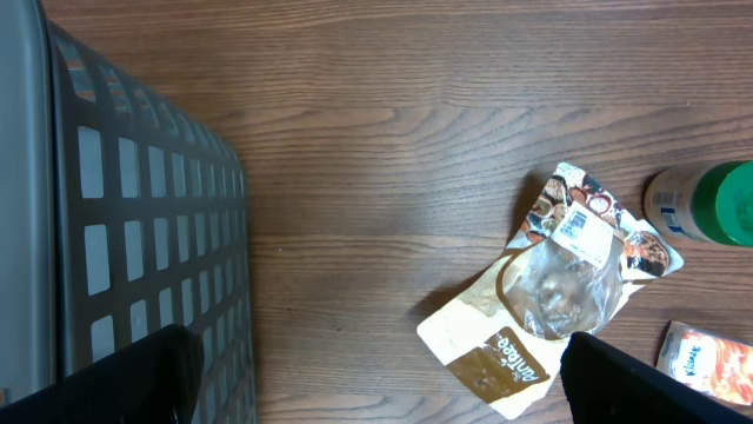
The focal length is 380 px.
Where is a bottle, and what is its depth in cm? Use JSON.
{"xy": [699, 193], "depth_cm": 29.2}
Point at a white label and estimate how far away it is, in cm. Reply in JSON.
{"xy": [584, 234], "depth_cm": 31.9}
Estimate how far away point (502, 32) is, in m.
0.36
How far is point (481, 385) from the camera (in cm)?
34.0
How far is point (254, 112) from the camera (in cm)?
37.5
